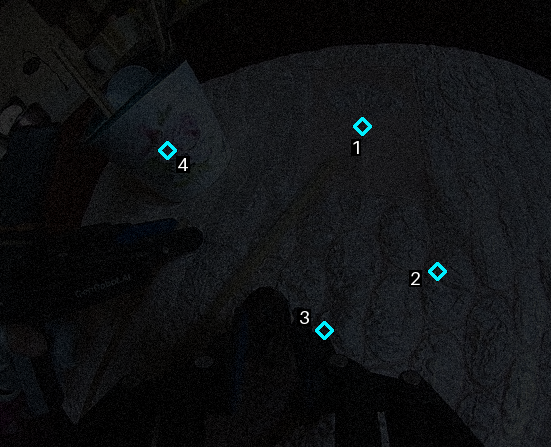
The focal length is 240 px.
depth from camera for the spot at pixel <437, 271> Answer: 10.4 centimeters
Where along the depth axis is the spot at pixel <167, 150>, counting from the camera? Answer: 17.8 centimeters
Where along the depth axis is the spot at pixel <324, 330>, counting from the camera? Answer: 11.2 centimeters
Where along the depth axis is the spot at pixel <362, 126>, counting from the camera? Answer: 17.7 centimeters
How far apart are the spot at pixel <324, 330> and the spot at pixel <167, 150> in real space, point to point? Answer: 17.5 centimeters
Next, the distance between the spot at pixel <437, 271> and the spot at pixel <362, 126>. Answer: 12.7 centimeters
